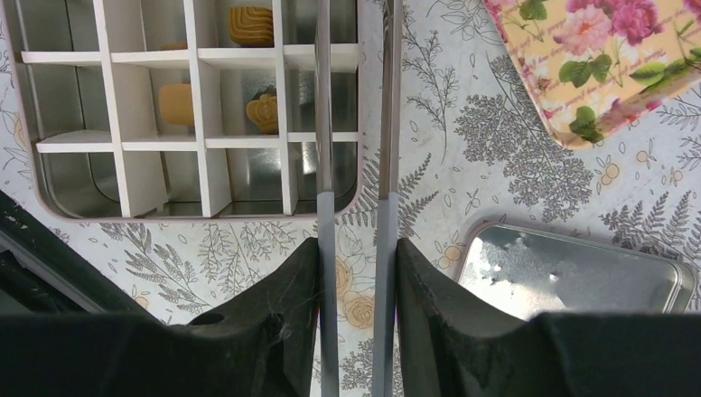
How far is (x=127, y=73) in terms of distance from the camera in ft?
0.738

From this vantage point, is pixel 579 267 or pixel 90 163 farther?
pixel 579 267

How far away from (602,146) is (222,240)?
0.286 meters

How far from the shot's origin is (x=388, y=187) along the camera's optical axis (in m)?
0.134

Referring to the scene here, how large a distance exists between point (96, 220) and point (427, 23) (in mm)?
236

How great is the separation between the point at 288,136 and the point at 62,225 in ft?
0.620

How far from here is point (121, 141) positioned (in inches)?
8.50

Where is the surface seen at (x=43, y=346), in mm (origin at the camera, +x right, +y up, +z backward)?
(-25, -12, -33)

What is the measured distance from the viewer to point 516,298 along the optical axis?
11.93 inches

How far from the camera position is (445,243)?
0.292 meters

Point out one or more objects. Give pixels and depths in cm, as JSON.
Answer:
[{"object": "tin", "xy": [115, 93], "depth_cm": 21.2}, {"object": "worktop", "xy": [479, 157], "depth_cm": 27.8}, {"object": "lid", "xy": [569, 275], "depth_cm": 30.0}]

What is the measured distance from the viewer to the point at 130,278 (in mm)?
291

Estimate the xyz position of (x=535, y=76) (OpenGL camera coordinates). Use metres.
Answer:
(0.127, 0.084, -0.264)

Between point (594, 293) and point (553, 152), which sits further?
point (594, 293)

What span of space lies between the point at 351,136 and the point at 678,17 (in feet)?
0.793

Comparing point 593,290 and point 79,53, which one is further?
point 593,290

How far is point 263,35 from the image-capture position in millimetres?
226

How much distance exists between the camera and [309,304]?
0.314 ft
